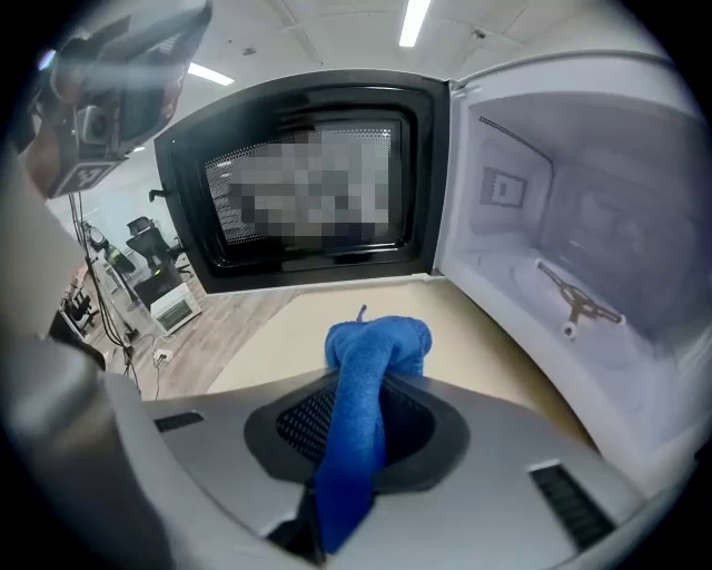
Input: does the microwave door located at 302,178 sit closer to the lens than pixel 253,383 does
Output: No
